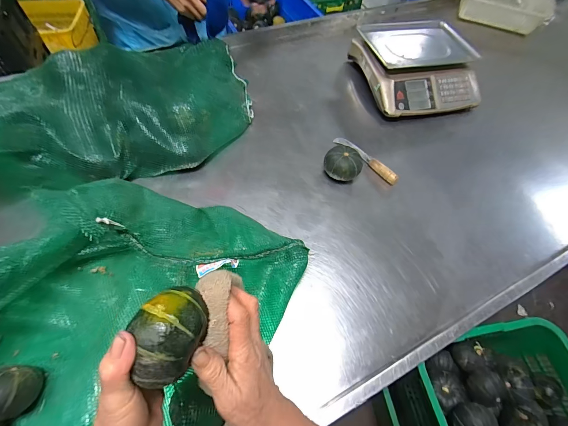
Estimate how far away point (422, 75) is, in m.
0.85
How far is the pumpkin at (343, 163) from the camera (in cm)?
71.5
